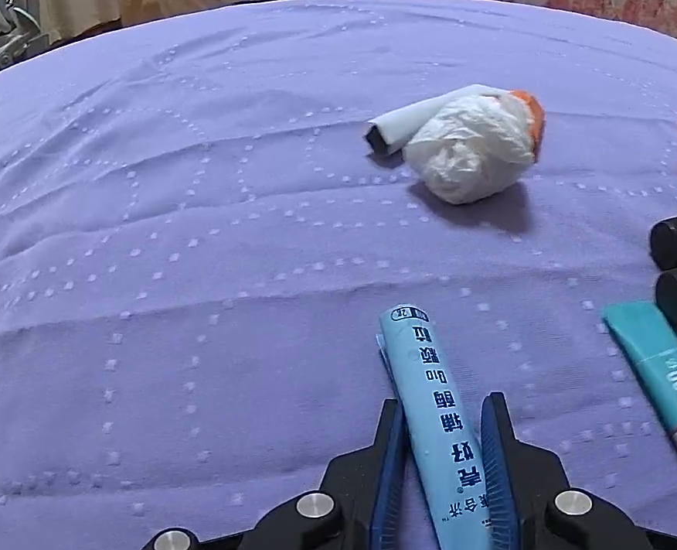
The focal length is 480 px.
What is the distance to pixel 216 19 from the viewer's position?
0.346 metres

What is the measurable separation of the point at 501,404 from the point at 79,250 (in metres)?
0.170

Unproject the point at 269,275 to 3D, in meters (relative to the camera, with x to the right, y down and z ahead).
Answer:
(-0.024, 0.000, 0.162)

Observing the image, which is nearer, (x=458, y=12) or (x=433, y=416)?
(x=433, y=416)

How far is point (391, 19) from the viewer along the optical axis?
0.314m

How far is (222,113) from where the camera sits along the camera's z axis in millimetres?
237

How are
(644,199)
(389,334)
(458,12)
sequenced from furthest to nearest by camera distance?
(458,12) → (644,199) → (389,334)

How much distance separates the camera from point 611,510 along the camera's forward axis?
65mm

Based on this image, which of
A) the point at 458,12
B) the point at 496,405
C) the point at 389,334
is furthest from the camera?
the point at 458,12

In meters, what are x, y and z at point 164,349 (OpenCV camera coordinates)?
(-0.057, 0.023, 0.145)

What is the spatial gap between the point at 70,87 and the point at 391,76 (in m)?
0.240

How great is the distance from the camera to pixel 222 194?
192 millimetres

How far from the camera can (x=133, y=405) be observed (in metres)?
0.133

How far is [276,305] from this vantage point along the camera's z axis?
0.153m

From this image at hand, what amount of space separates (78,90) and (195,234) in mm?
210

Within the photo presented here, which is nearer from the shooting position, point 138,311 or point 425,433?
point 425,433

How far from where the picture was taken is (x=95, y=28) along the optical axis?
2.177 meters

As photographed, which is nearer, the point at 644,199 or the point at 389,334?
the point at 389,334

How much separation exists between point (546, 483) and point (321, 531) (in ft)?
0.143

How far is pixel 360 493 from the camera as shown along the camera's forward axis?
8.4cm

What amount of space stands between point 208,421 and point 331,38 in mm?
265

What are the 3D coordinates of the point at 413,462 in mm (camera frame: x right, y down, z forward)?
(18, 49, 116)

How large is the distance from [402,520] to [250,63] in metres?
0.267
